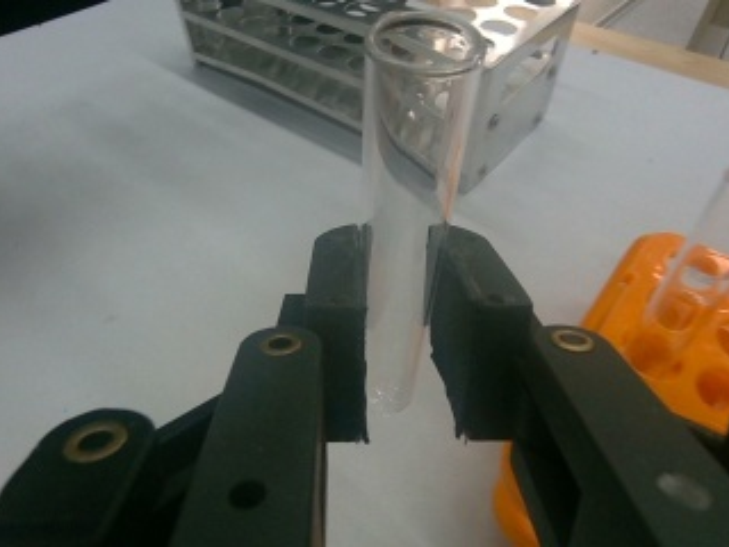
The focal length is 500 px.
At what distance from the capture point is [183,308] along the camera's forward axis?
0.22 meters

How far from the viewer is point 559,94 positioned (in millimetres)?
348

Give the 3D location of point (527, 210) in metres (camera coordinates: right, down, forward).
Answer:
(0.088, -0.034, 0.267)

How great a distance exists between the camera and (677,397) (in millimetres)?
142

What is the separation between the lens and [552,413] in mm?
65

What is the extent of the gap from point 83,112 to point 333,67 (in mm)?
178

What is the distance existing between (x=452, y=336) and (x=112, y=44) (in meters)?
0.43

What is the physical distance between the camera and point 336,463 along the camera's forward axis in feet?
0.58

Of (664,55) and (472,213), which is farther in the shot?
(664,55)

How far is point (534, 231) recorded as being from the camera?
0.26 meters

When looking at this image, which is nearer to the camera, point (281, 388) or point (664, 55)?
point (281, 388)

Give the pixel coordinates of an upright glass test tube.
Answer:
[408, 192]

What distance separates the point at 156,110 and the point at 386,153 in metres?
0.31

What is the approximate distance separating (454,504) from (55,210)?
0.25m

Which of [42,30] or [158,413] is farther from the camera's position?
[42,30]

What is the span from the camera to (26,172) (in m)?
0.29

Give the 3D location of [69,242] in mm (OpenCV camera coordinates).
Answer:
(-151, -16, 251)

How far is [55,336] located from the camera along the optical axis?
0.21 m
